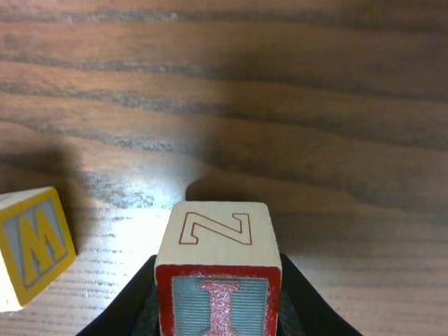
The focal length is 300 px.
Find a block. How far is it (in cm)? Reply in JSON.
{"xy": [218, 265], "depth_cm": 6.9}
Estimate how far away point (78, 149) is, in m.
0.105
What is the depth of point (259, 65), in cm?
9.2
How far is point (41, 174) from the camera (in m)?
0.109
